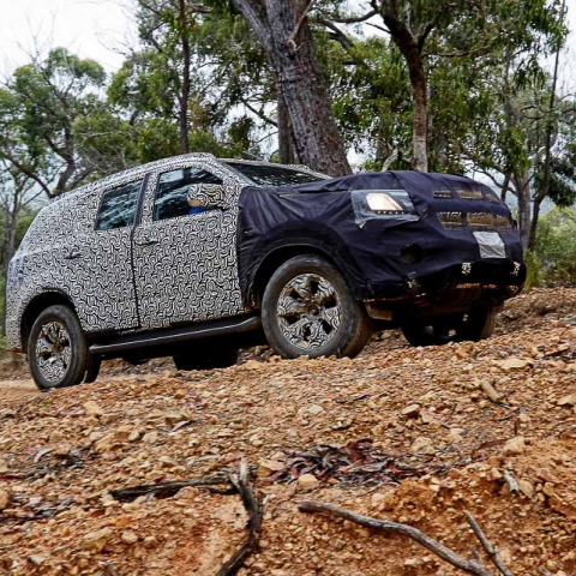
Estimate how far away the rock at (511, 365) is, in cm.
423.8
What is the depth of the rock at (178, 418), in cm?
433.0
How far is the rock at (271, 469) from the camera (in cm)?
348.2
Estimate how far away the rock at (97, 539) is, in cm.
303.9
